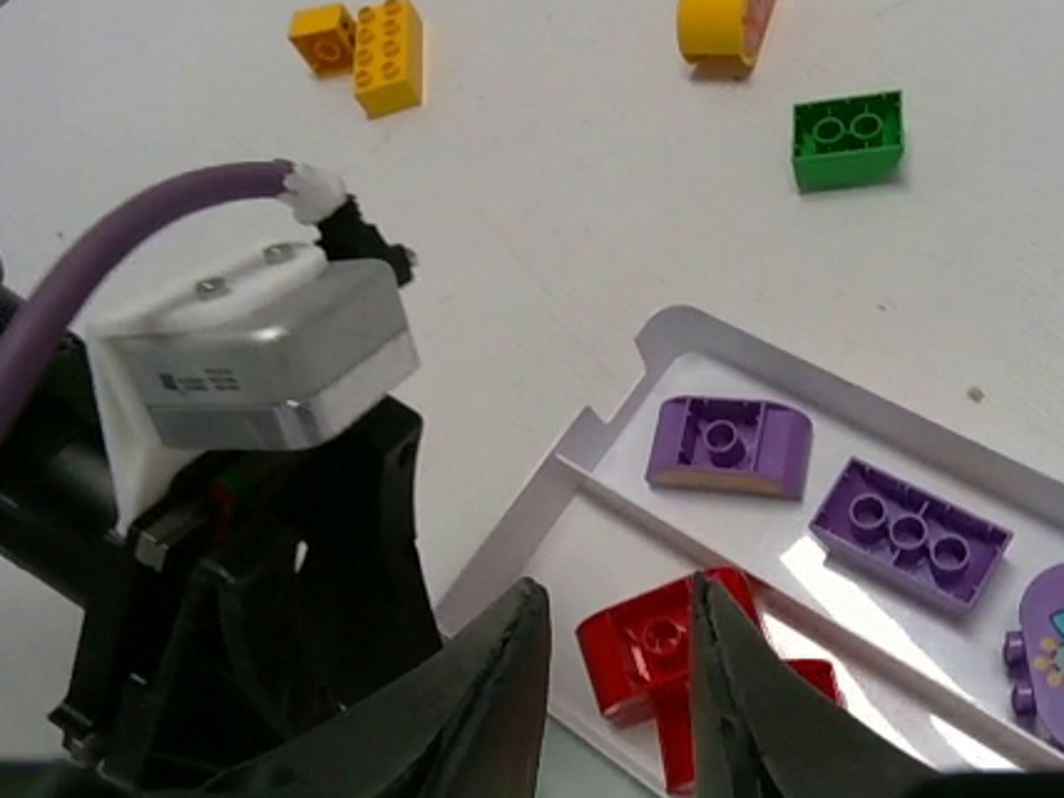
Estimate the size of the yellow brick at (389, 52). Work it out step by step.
Actual span ≈ 6.4 cm
Opposite edges: (389, 1), (389, 113)
Apparent span = 113 - 1 = 112 px
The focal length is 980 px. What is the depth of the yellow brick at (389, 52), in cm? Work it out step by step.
Distance from the camera = focal length · actual span / apparent span = 980 · 6.4 / 112 = 56.0 cm
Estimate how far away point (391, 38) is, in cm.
52.4
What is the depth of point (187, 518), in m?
0.207
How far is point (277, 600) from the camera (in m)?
0.215
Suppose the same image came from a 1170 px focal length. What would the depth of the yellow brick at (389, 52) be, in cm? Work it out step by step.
Distance from the camera = focal length · actual span / apparent span = 1170 · 6.4 / 112 = 66.9 cm
